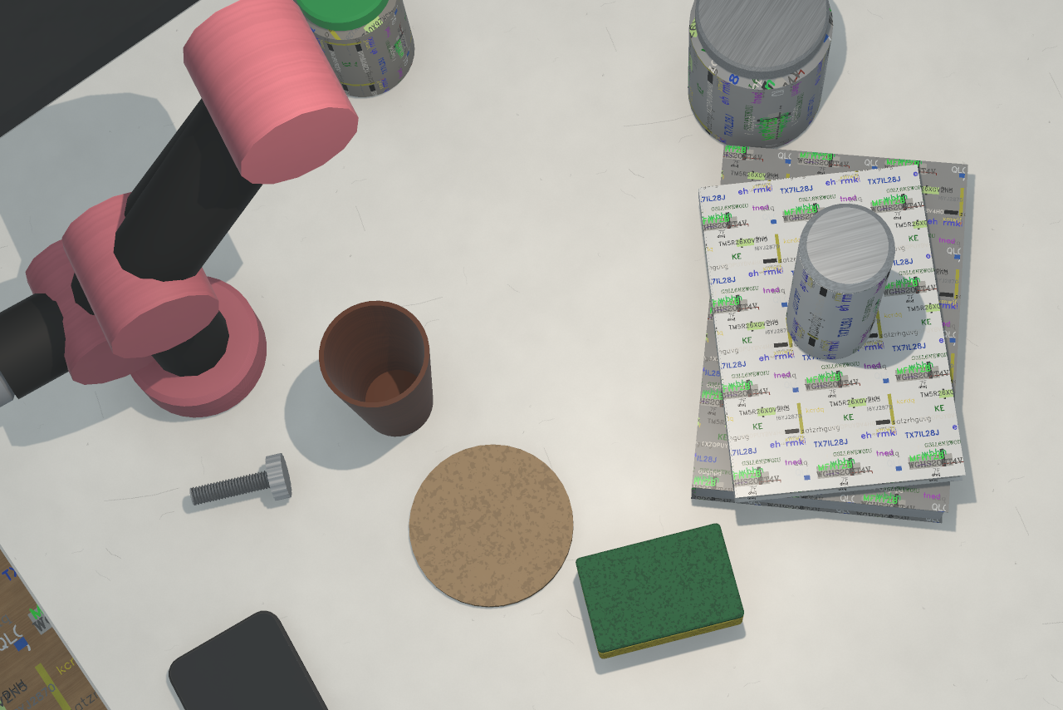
Q1. What's the z-distance of the sponge seen at (659, 590) from the camera?
A) 1.20 meters
B) 1.85 meters
A1. A

Q2. What is the direct line distance between the book seen at (807, 397) and the sponge seen at (659, 590)?
A) 0.15 meters
B) 0.07 meters
A2. A

Q3. What distance separates the can seen at (839, 280) from the coaster seen at (491, 525)?
A) 0.29 meters
B) 0.20 meters
A3. A

Q4. Can you measure point (933, 178) to point (542, 230)?
A) 0.15 meters
B) 0.42 meters
C) 0.25 meters
A4. C

Q5. Distance of the coaster seen at (491, 525) from the lens?
A) 1.24 meters
B) 2.64 meters
C) 0.58 meters
A5. A

Q6. So how far away from us is the can seen at (839, 280) in this picture?
A) 1.09 meters
B) 0.71 meters
C) 0.30 meters
D) 0.46 meters
A6. A

